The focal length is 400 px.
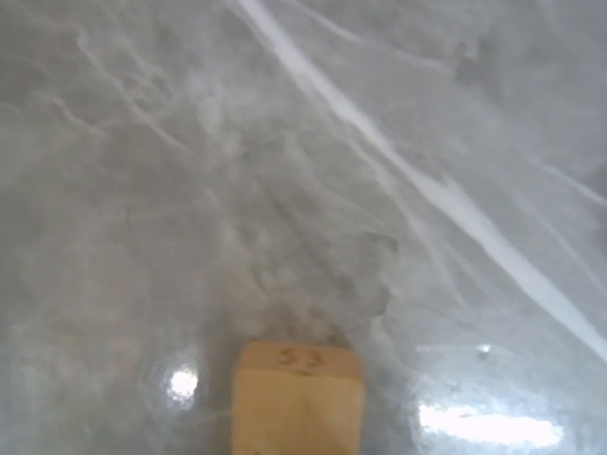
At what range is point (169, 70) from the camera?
0.082 m

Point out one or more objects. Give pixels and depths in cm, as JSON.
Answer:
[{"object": "held block", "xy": [298, 416], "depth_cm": 7.6}]

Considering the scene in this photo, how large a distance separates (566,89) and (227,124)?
0.215 ft

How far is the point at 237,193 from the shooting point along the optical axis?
85 millimetres

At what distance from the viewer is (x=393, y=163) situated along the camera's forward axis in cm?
8.4

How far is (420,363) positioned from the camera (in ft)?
0.290

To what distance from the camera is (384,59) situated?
0.269ft

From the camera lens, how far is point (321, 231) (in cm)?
8.5

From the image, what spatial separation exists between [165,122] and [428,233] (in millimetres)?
58

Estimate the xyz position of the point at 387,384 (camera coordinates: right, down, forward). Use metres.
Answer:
(0.019, 0.033, 0.089)

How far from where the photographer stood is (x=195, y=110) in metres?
0.083

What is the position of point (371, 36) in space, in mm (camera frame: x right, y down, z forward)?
(13, -33, 81)

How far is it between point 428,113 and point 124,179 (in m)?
0.063

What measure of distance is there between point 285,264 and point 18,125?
0.061 m

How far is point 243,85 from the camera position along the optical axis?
0.271 ft
